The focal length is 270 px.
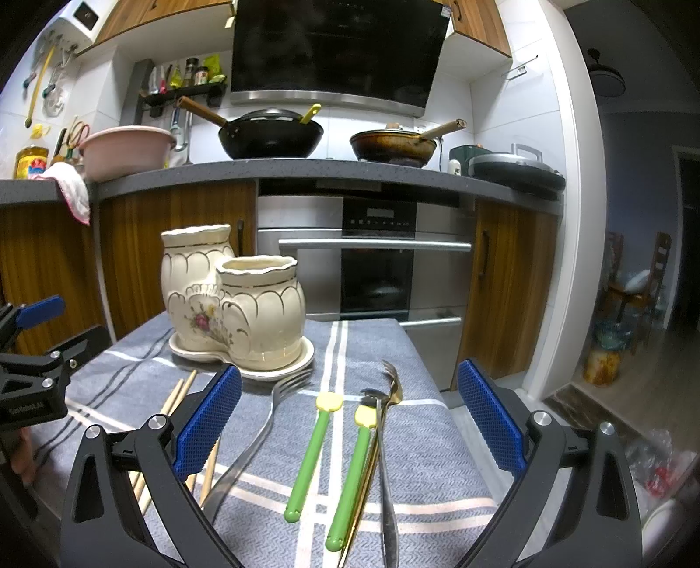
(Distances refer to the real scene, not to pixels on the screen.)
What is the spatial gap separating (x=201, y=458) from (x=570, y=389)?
1.437 m

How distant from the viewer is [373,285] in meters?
0.686

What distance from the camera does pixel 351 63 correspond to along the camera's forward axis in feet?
2.794

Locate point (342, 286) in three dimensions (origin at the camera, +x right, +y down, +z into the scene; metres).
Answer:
(-0.021, -0.005, 0.668)

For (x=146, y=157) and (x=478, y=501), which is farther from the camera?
(x=146, y=157)

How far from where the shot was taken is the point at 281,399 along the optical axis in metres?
0.234

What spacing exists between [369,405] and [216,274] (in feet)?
0.628

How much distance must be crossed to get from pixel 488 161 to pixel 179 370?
959mm

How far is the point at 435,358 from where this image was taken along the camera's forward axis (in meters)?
0.799

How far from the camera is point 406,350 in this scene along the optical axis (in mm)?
334

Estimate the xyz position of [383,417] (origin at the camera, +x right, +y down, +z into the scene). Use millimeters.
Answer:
(27, 106, 203)

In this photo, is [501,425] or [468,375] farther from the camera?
[468,375]

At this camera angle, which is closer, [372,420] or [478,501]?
[478,501]

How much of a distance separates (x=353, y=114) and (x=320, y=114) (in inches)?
6.05

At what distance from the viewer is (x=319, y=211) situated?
60.8cm

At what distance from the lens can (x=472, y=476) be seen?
0.141m

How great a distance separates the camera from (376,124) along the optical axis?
1101 millimetres

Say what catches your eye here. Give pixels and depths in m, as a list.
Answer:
- cream two-pot ceramic holder (236, 297): 0.218 m
- oven (376, 261): 0.670 m
- silver fork (380, 434): 0.183 m
